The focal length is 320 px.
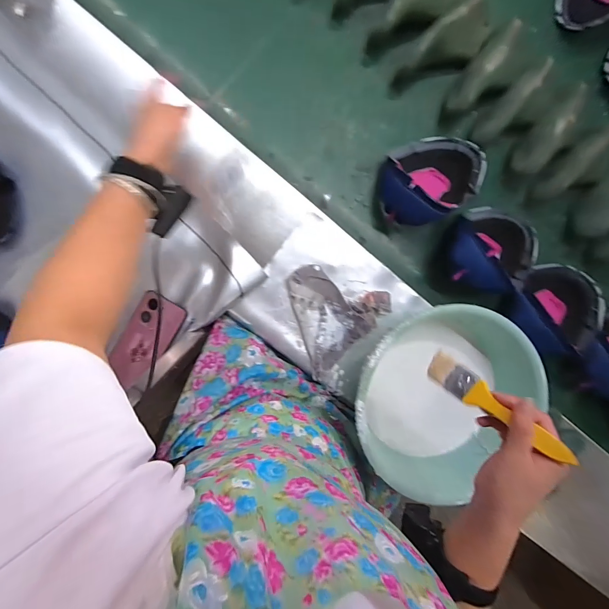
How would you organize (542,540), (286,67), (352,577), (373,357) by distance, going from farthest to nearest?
1. (542,540)
2. (286,67)
3. (373,357)
4. (352,577)

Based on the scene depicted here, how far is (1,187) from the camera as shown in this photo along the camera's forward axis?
48.9 cm

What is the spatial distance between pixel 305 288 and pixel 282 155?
25.2cm

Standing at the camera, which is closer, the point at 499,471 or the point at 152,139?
the point at 499,471

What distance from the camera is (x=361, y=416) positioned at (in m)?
0.476

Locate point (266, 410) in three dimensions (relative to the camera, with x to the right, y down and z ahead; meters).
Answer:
(-0.056, 0.159, 0.479)

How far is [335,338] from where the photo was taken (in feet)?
1.936

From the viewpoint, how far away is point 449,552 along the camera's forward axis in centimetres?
35.3

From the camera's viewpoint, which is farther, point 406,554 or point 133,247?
point 133,247

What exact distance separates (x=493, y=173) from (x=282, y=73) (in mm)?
454

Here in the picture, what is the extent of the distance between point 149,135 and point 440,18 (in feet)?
1.720

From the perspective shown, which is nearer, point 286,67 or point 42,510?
point 42,510

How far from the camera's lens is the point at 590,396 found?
65.5cm

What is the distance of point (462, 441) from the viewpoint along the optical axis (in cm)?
58.9

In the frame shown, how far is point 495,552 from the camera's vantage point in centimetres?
32.2

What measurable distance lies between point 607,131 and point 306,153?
55.3 cm

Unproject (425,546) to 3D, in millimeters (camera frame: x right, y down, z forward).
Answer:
(141, 282, 375)

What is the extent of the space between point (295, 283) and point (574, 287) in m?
0.547

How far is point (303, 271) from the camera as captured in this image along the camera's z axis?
22.49 inches

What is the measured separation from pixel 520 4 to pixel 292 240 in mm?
626

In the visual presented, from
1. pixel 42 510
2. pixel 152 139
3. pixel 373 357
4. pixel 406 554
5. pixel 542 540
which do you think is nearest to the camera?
pixel 42 510

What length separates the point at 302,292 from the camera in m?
0.575

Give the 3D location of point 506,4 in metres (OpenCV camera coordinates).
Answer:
(0.387, -0.574, 0.615)
